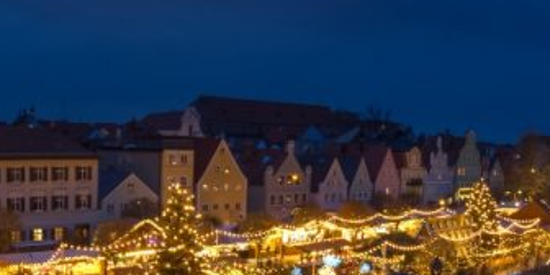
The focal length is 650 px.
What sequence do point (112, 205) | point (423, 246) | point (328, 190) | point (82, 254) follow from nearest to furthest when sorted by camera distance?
point (82, 254) → point (423, 246) → point (112, 205) → point (328, 190)

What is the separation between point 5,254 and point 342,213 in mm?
23759

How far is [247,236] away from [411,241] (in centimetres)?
905

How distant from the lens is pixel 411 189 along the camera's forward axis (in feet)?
219

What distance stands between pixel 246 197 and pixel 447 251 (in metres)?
17.6

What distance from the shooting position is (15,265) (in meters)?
28.8

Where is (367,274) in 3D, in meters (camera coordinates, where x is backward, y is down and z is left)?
(-32.36, 6.52, -4.17)

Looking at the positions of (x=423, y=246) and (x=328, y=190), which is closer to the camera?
(x=423, y=246)

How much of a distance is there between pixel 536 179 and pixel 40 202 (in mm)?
54519

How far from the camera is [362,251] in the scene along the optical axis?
1511 inches

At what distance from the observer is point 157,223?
2826 cm

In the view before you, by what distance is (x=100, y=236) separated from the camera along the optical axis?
3422 centimetres

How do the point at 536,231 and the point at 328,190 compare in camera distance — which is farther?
the point at 328,190

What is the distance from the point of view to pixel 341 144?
67043 millimetres

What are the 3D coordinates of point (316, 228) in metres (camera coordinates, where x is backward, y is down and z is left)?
(-44.04, 5.98, -2.51)

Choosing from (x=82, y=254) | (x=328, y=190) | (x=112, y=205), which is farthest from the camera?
(x=328, y=190)

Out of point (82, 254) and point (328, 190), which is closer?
point (82, 254)

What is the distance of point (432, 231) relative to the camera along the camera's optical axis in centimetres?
4671

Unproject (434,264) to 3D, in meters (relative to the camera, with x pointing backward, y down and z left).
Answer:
(-28.50, 5.23, -6.25)

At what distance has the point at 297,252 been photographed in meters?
39.9

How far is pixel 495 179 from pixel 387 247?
47.2 m

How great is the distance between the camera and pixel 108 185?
4549cm

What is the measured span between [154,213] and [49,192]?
7.34m
